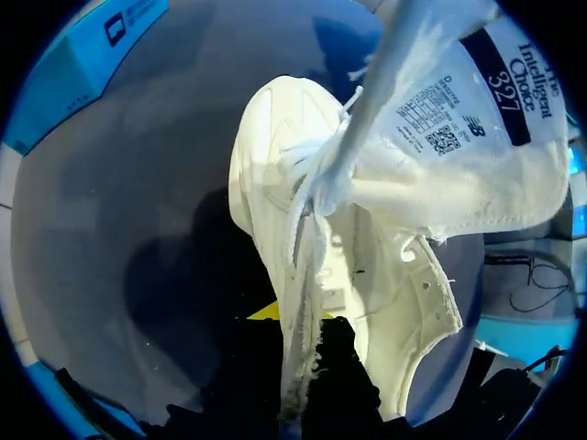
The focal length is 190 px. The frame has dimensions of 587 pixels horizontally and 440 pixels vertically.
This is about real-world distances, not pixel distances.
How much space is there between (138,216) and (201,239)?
2.48 inches

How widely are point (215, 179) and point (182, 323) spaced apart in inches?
4.82

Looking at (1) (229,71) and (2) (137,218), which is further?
(1) (229,71)

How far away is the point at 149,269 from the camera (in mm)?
124

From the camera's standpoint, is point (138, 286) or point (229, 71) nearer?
point (138, 286)

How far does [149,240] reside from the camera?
12.7 cm

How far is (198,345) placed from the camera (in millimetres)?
125

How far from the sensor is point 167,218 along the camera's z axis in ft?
0.44

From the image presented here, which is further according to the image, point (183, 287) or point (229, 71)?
point (229, 71)

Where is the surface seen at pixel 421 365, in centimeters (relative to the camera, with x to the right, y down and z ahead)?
(18.9, 20.6, 17.8)

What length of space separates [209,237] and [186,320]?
0.07 m

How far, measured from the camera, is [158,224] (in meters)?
0.13

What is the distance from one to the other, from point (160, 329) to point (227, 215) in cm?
11.8

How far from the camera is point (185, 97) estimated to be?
0.484 ft

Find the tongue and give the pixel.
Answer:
(458, 118)

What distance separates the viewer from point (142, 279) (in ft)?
0.40

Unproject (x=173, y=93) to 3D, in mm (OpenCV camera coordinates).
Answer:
(-127, -141, 144)

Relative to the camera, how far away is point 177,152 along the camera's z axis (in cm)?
14.1
